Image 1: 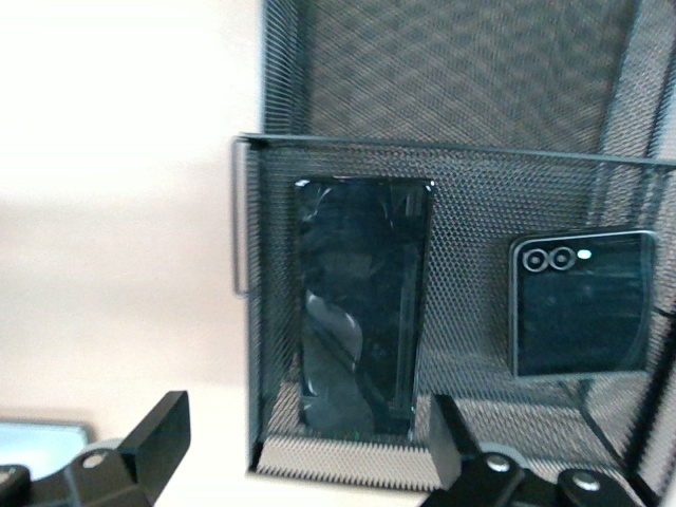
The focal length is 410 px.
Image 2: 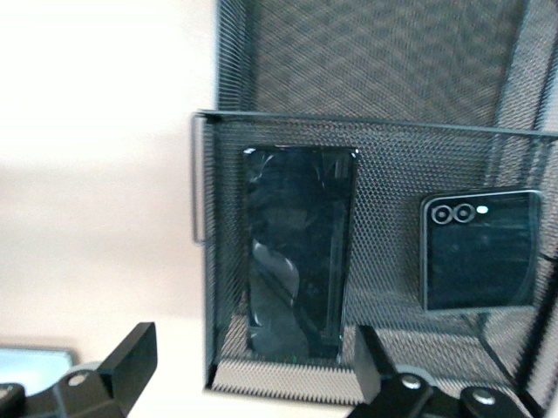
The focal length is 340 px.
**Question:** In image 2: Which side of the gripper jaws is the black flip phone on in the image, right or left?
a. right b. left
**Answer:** a.

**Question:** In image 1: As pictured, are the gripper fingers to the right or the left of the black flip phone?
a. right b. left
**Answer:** b.

